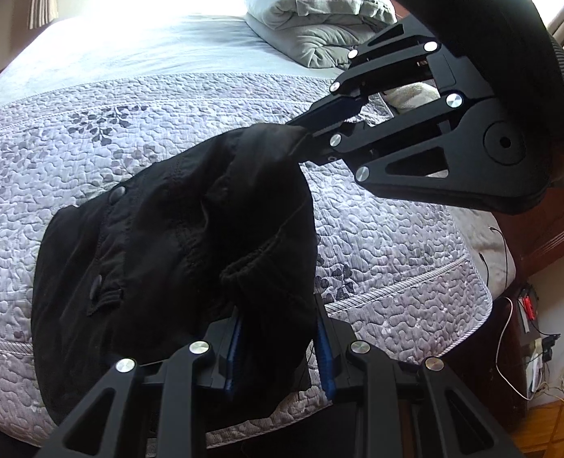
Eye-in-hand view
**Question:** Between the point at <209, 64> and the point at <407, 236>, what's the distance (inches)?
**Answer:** 28.2 in

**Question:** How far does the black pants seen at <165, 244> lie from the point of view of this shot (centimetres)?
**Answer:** 11.6 cm

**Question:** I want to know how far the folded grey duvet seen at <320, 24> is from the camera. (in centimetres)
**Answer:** 71.2 cm

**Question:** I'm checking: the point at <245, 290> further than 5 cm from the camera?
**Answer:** yep

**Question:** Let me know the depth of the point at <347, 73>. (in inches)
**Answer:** 4.9 in

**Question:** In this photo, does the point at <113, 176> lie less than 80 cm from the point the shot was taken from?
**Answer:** yep

